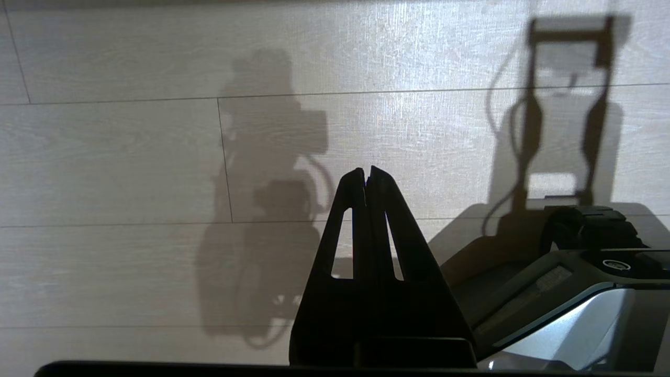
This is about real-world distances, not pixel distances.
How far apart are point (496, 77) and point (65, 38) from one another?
2.012 ft

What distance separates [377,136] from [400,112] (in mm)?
47

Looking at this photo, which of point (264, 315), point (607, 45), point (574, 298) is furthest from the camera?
point (264, 315)

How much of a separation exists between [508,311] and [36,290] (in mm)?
756

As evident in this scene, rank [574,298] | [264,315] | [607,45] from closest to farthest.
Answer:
[574,298] → [607,45] → [264,315]

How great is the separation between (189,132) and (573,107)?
1.844 feet

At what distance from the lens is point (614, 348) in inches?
12.01

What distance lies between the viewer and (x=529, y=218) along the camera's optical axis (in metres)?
0.531

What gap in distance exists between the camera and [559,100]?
0.483 meters

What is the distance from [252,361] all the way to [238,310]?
0.356 ft

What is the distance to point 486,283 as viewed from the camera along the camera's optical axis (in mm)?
519

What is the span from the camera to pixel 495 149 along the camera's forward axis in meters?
0.504

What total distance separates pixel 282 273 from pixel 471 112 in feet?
1.273

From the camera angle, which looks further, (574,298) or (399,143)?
(399,143)

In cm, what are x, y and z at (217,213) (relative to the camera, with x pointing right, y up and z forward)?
(-19.1, -3.5, 54.5)

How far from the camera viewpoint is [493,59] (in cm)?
47.0

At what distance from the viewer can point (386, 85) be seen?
1.588 feet

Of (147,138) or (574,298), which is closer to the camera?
(574,298)

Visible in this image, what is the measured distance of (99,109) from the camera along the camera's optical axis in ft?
1.662

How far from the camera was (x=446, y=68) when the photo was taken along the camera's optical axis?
18.71 inches

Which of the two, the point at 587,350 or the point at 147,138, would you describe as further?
the point at 147,138

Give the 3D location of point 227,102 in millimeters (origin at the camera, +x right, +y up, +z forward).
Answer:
(-159, 129, 497)

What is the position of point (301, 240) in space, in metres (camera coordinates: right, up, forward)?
(-0.056, -0.079, 0.553)
